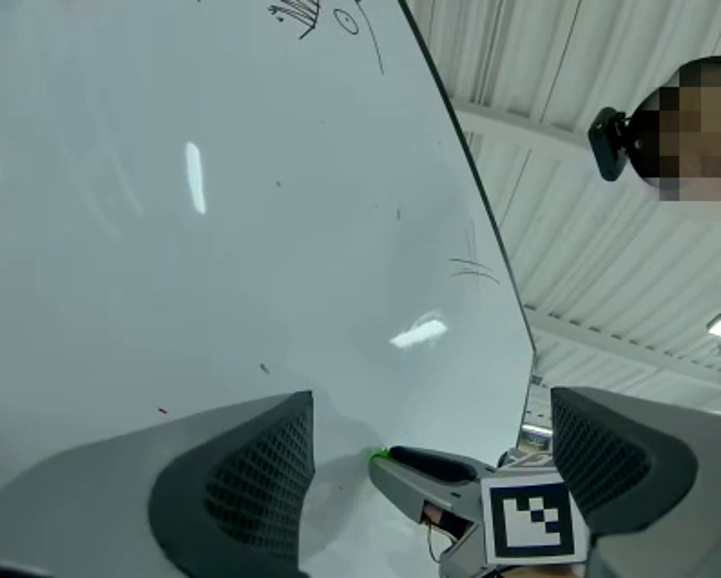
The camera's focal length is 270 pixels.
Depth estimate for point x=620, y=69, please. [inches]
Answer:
About 26.5 in
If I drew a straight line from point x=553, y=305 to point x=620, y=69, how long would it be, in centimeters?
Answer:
About 203.5 cm
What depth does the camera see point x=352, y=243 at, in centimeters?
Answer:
About 25.8 cm
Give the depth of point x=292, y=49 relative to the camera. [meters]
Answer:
About 0.198 m
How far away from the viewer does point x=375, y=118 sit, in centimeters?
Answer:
About 27.5 cm
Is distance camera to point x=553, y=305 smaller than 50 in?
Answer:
No
